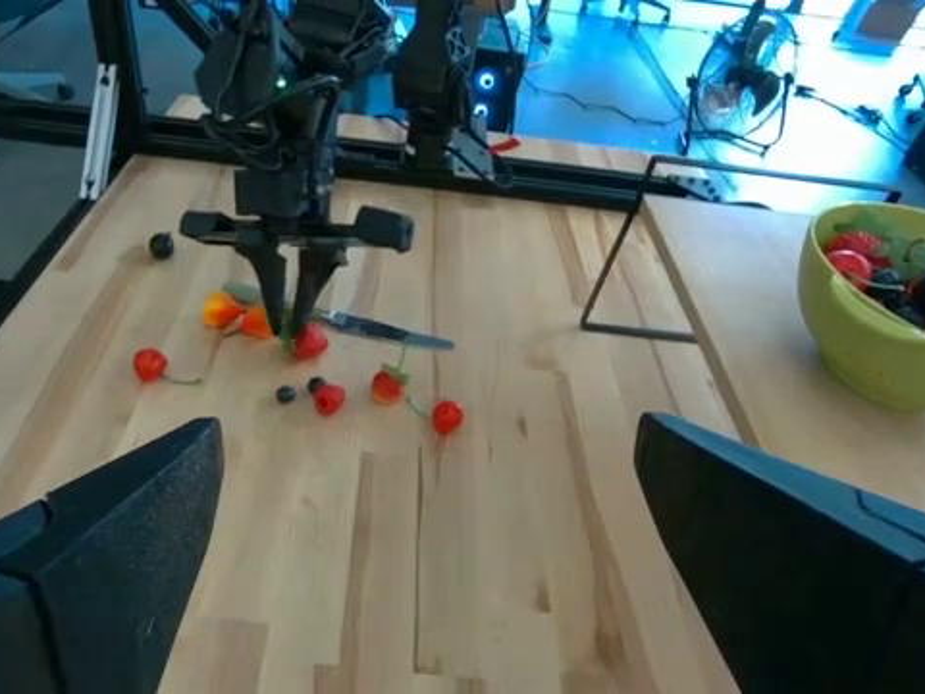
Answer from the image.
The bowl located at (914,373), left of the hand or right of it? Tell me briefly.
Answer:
Hmm, right.
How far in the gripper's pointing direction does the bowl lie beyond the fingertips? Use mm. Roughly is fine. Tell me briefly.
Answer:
181mm ahead.
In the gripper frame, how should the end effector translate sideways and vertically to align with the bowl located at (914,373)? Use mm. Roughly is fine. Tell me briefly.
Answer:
Shift 245mm to the right and 62mm down.
